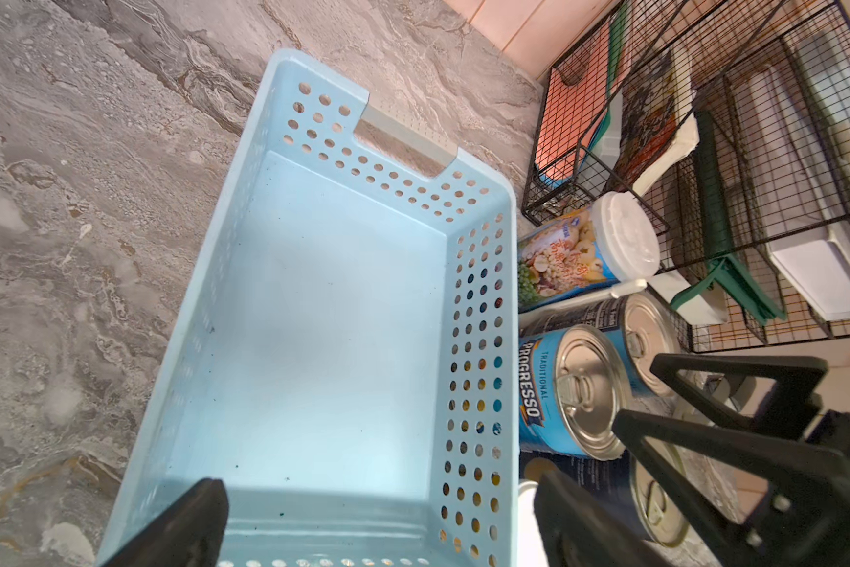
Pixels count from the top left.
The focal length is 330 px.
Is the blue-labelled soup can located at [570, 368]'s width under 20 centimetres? Yes.
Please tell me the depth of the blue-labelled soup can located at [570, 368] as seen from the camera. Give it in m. Approx. 0.221 metres.
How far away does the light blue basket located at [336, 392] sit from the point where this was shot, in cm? Approx. 24.9 centimetres.
